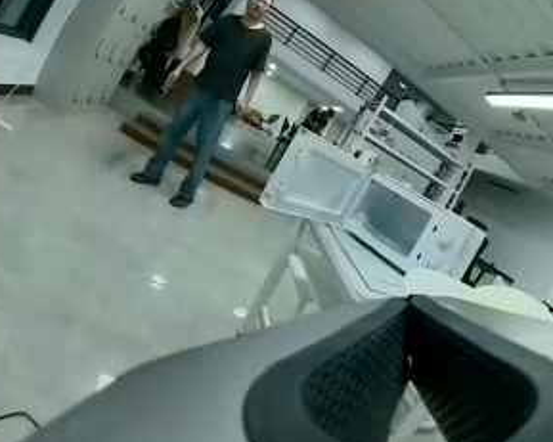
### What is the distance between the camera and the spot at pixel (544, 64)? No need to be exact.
That's 1.6 metres.

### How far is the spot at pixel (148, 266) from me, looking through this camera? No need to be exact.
The spot at pixel (148, 266) sits about 1.7 metres away.

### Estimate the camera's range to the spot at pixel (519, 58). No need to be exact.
I'd estimate 1.9 metres.

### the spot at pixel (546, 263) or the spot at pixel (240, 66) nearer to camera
The spot at pixel (240, 66) is closest.

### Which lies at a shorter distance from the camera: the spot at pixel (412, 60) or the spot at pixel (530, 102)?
Closer: the spot at pixel (530, 102)

